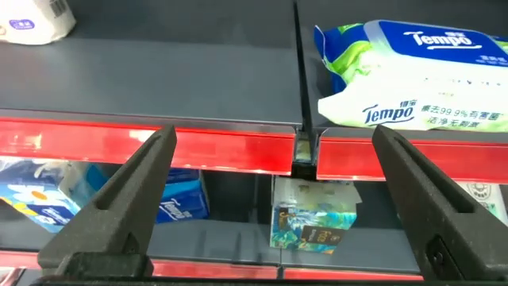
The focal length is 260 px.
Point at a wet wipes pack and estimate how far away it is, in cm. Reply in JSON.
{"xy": [413, 63], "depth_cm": 20.1}
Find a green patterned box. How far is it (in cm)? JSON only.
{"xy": [309, 222], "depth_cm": 46.7}
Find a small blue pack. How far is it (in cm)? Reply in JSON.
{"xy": [178, 198], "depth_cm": 56.2}
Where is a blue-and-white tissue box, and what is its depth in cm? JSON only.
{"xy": [32, 198], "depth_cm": 49.5}
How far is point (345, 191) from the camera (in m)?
0.447
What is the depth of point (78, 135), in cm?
24.6
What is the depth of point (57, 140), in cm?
24.9
